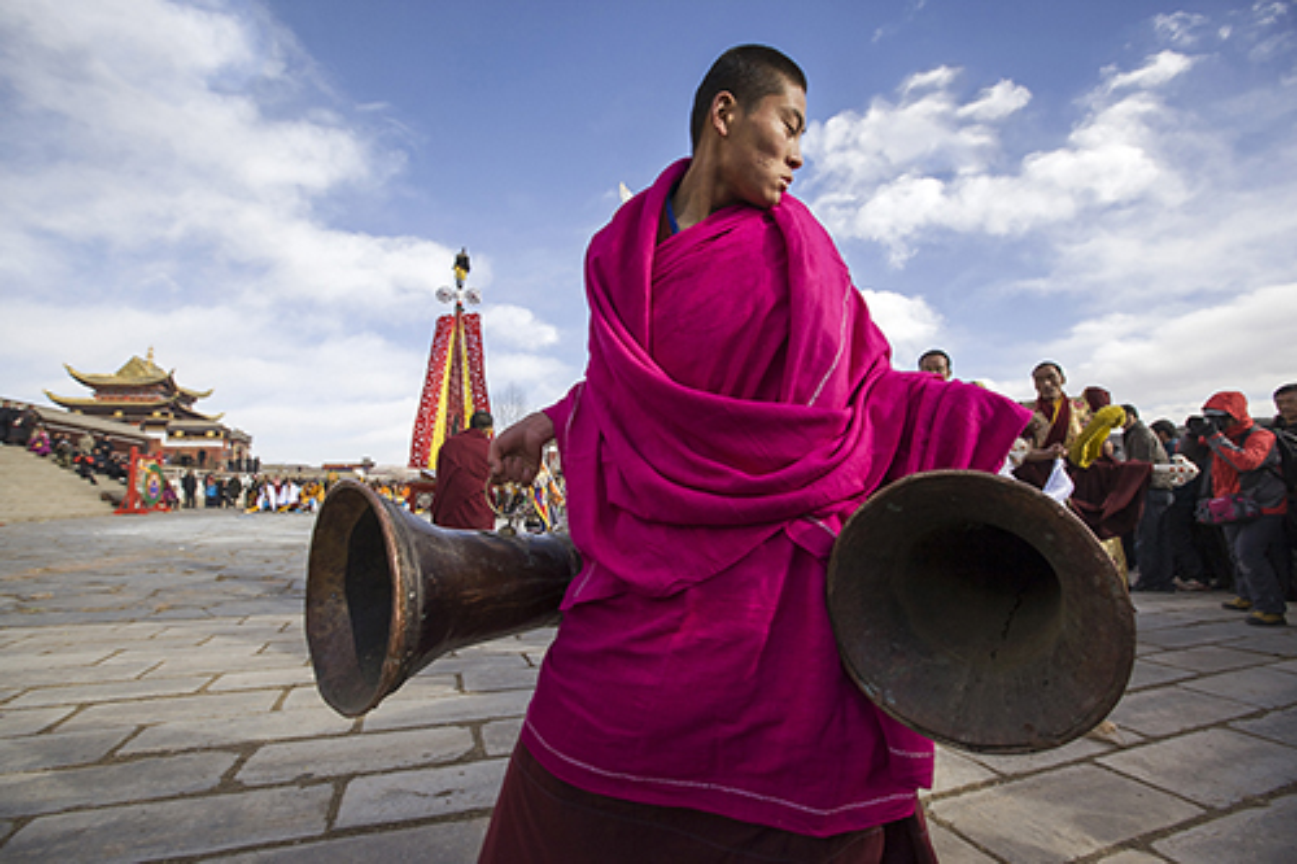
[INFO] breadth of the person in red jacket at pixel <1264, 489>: 0.43 m.
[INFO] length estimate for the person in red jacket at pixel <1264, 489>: 1.45 m.
